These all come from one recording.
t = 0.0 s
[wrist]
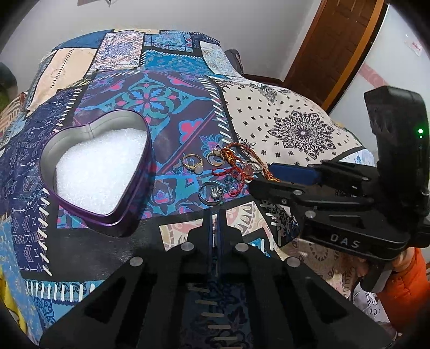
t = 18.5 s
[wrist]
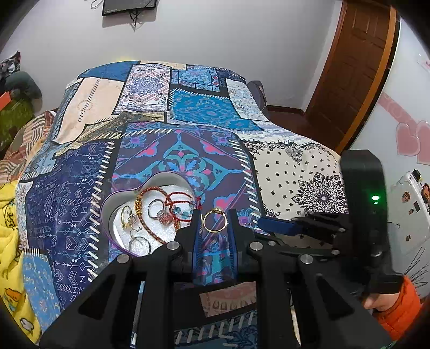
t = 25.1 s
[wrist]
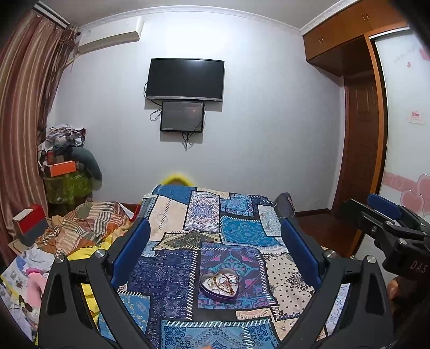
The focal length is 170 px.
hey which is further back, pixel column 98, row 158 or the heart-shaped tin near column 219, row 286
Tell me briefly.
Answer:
Probably pixel column 98, row 158.
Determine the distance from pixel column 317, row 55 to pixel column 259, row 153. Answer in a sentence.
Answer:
It comes to 1.447 metres.
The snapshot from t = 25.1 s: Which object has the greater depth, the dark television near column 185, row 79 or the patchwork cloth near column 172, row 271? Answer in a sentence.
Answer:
The dark television, it's more distant.
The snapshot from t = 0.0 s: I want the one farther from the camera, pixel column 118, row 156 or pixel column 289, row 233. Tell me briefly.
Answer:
Farther: pixel column 289, row 233
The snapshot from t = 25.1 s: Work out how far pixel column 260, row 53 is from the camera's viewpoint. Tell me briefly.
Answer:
Looks like 1.437 metres.
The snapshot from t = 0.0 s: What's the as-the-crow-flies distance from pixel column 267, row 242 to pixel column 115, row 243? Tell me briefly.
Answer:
Just about 0.116 metres.
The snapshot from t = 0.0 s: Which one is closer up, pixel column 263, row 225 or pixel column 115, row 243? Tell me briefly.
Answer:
Pixel column 115, row 243, I think.
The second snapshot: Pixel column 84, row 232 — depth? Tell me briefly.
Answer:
Close to 0.131 metres.
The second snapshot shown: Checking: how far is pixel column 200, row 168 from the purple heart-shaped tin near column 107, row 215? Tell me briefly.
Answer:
~0.129 metres
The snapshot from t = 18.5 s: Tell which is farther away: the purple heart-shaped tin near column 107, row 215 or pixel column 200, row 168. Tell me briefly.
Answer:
Pixel column 200, row 168, I'd say.
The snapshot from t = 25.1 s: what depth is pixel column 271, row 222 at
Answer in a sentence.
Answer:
The depth is 0.859 metres.
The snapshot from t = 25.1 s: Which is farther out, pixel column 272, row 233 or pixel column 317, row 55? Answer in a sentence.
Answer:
The farther one is pixel column 317, row 55.
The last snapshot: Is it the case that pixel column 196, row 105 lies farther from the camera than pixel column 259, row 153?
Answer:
no
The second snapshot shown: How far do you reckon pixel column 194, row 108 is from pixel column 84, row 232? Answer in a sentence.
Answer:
The distance is about 0.456 metres.
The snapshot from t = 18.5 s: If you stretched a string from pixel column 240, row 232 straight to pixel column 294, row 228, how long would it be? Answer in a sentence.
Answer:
They're about 0.109 metres apart.
